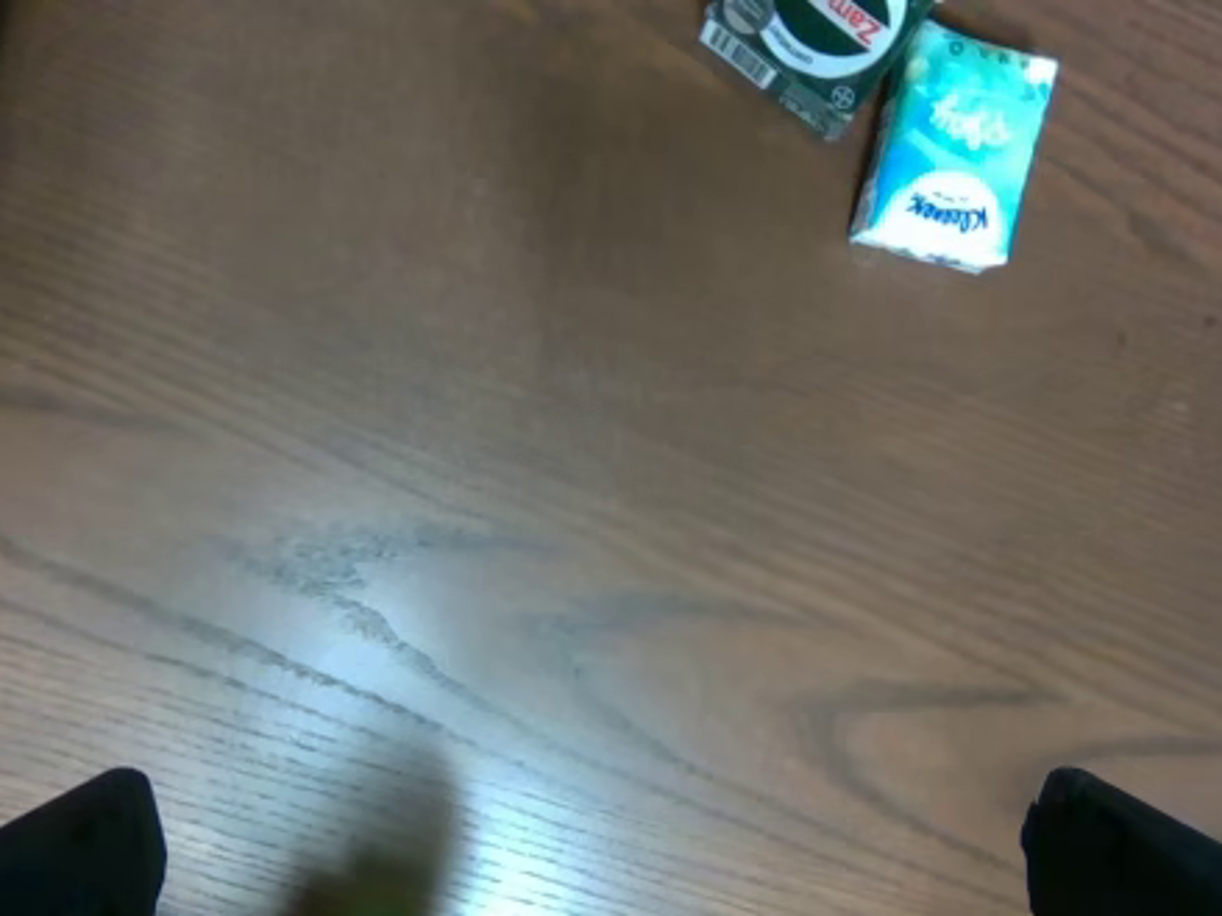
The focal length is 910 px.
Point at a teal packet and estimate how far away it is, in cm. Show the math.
Position in the image: (972, 87)
Edges: (886, 130), (1029, 167)
Size in the image = √((1029 − 886)² + (167 − 130)²) = 148 px
Physical size ≈ 5.1 cm
Distance from the camera = focal length × physical size ÷ size in the image = 910 × 5.1 ÷ 148 = 31.4 cm
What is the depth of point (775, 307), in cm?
34.7
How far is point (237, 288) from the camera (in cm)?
32.7
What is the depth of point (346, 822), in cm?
35.4
